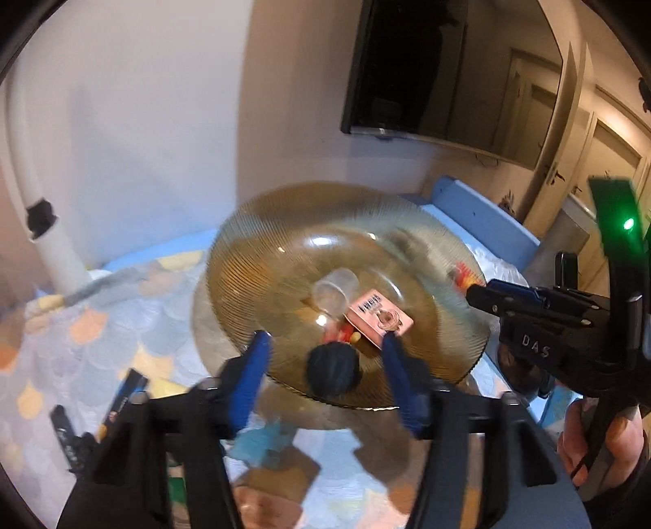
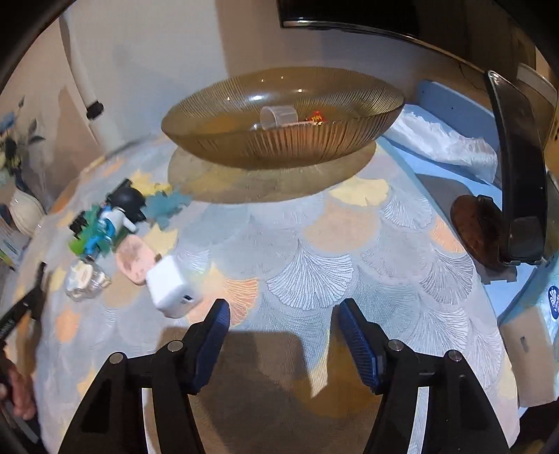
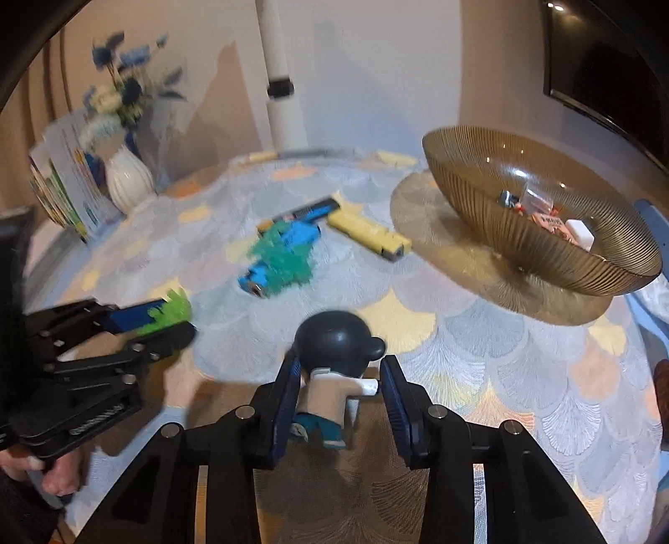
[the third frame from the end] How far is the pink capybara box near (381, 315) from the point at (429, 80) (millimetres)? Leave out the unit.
294

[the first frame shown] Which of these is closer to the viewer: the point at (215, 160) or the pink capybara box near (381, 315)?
pink capybara box near (381, 315)

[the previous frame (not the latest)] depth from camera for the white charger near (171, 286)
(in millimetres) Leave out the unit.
116

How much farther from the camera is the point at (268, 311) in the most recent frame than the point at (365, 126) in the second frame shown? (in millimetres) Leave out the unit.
47

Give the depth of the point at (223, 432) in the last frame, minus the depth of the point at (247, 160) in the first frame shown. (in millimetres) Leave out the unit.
-238

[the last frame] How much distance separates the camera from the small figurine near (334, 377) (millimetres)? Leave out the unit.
112

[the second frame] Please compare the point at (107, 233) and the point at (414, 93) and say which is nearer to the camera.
point at (107, 233)

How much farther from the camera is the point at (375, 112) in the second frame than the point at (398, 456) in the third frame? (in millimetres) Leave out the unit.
113

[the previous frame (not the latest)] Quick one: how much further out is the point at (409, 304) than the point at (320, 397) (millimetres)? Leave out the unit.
22

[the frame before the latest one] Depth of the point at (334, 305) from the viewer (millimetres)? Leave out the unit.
124

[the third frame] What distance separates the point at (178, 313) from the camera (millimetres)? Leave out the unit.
163

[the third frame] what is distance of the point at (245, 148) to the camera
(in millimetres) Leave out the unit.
401

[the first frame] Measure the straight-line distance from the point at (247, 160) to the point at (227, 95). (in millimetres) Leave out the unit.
98

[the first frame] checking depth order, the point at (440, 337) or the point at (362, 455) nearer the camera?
point at (362, 455)

